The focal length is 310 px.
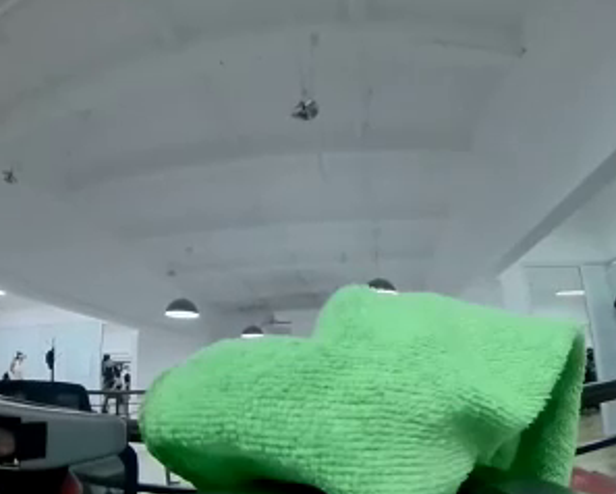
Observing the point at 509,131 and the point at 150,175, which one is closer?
the point at 509,131

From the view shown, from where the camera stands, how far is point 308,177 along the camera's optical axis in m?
3.98

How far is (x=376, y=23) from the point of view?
7.268 feet

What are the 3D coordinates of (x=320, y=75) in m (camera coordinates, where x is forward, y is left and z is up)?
(2.748, -0.039, 1.502)

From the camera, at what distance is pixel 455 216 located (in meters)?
3.97

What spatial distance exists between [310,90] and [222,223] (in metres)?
2.49

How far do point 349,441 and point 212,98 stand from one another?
3.46m

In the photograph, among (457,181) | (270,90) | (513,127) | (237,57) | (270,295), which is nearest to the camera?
(513,127)

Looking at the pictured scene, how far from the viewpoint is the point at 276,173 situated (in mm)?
3951

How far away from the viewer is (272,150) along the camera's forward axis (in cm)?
365.3

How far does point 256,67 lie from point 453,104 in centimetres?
183.1

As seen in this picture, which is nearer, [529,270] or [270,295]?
[529,270]

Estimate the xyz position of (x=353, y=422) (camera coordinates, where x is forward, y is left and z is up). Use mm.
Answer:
(67, -9, -41)

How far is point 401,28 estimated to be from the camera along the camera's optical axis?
220.6 cm

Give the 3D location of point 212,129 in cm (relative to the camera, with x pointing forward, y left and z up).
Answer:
(342.5, 102.3, 121.4)

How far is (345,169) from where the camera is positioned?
12.445 feet

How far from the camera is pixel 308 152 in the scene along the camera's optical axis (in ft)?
11.91

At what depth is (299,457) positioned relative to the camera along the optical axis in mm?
67

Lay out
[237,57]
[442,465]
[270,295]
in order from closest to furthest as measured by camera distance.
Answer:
[442,465] < [237,57] < [270,295]

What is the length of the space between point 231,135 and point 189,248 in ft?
8.02

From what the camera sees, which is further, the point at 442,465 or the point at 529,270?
the point at 529,270

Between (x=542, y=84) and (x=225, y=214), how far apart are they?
159.36 inches

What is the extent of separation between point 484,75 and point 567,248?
243.4cm
